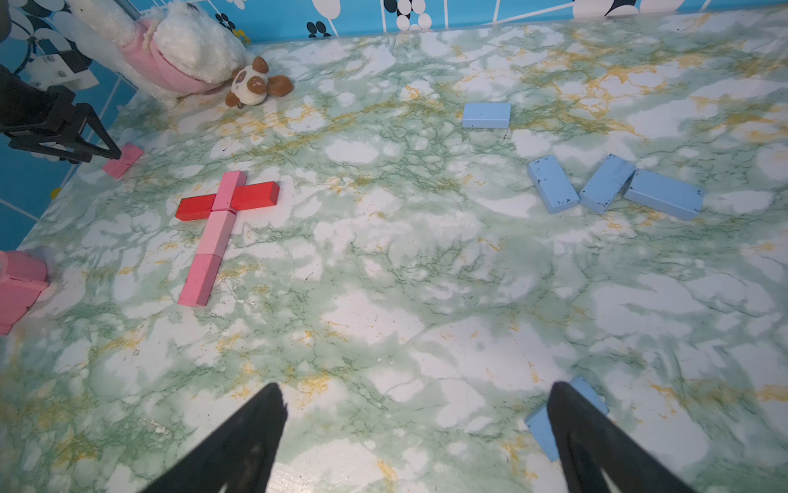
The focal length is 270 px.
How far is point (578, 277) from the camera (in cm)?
27.3
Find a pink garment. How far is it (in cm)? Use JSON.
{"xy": [149, 64], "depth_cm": 43.4}
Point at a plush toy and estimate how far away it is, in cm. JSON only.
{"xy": [253, 86], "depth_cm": 44.9}
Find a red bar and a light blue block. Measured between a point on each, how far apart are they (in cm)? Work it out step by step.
Red bar: pixel (255, 196), depth ≈ 37.8 cm
Light blue block: pixel (554, 185), depth ≈ 30.1 cm
Gap in the image plane ≈ 36.9 cm
Depth gap = 37.8 − 30.1 = 7.7 cm
Total distance = √(gap in the image plane² + depth gap²) = √(36.9² + 7.7²) = 37.7 cm
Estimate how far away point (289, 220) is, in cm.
36.5
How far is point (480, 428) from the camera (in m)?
0.238
